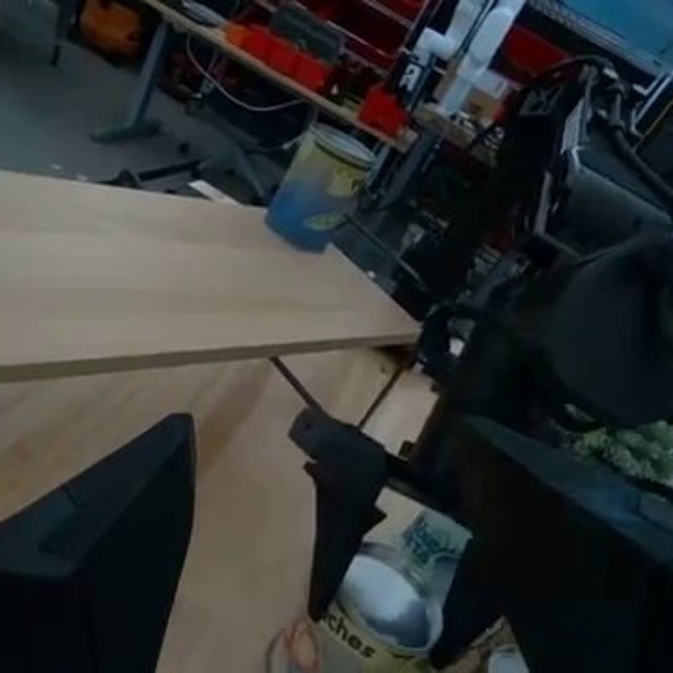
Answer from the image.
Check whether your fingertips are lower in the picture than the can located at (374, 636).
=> No.
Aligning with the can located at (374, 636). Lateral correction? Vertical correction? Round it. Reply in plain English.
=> I'd say 4 centimetres right and 22 centimetres down.
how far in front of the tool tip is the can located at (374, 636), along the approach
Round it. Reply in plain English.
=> The can located at (374, 636) is 17 centimetres ahead.
